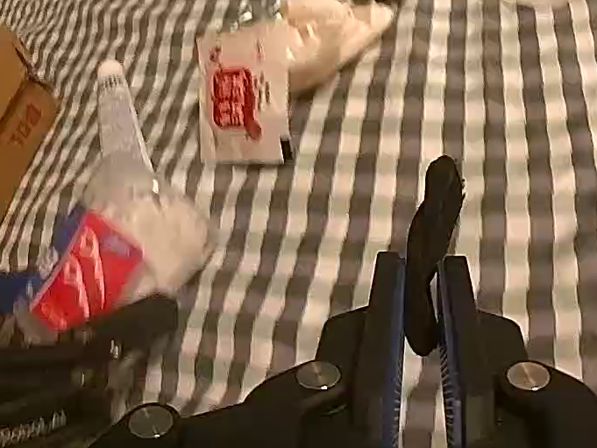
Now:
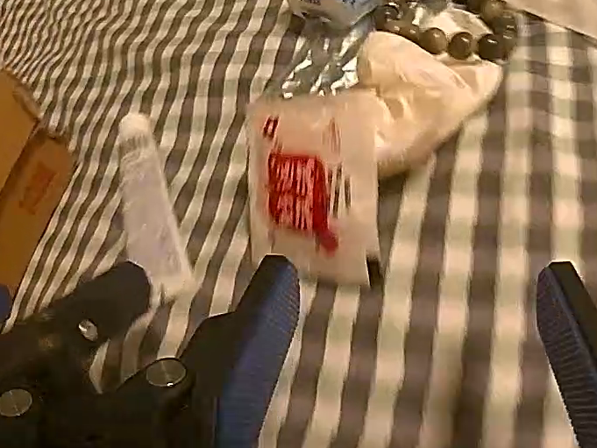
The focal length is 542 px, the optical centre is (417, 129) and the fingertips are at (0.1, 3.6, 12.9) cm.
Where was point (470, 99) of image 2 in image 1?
[366, 32]
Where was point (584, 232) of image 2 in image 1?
[446, 123]
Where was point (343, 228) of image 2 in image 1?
[264, 119]
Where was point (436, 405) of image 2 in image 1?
[327, 249]
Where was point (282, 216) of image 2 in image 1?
[222, 117]
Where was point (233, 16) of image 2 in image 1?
out of view
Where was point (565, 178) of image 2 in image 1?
[435, 85]
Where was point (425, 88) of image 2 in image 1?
[325, 18]
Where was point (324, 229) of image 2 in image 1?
[251, 122]
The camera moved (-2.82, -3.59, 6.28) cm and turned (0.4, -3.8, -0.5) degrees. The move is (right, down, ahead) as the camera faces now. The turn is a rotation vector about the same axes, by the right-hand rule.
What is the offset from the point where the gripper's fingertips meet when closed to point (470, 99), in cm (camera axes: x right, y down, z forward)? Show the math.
In image 1: (366, 32)
Lens distortion: small
With the camera's turn undone = (366, 32) rotated by (-0.4, 3.8, 0.5) degrees = (403, 36)
Disparity in x = 403 - 470 = -67 px
Pixels from centre = 403 - 417 = -14 px
Depth = (focal length × move right - pixels from centre × move ahead) / disparity = (542 × (-2.82) - (-14) × 6.28) / (-67) = (-1528.44 - (-87.92)) / (-67) = -1440.52 / (-67) = 21.5 cm
Right of the camera = (x - centre x) × depth / focal length = (470 - 417) × 21.5 / 542 = 2.1 cm
Down from the camera = (y - centre y) × depth / focal length = (99 - 129) × 21.5 / 542 = -1.2 cm
From the fingertips = (right, down, depth) - fingertips = (2.1, -1.2, 21.5) - (0.1, 3.6, 12.9) = (2.0, -4.8, 8.6) cm
Between the fingers? no
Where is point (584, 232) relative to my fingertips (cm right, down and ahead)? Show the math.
In image 1: (446, 123)
Lens distortion: small
With the camera's turn undone = (446, 123) rotated by (-0.4, 3.8, 0.5) degrees = (482, 127)
Disparity in y = 127 - 232 = -105 px
Pixels from centre = 127 - 129 = -2 px
Depth = (focal length × move down - pixels from centre × move ahead) / disparity = (542 × (-3.59) - (-2) × 6.28) / (-105) = (-1945.78 - (-12.56)) / (-105) = -1933.22 / (-105) = 18.4 cm
Right of the camera ≈ 6.0 cm
Down from the camera ≈ 3.7 cm
From the fingertips = (right, down, depth) - fingertips = (6.0, 3.7, 18.4) - (0.1, 3.6, 12.9) = (5.9, 0.1, 5.5) cm
Between the fingers? no
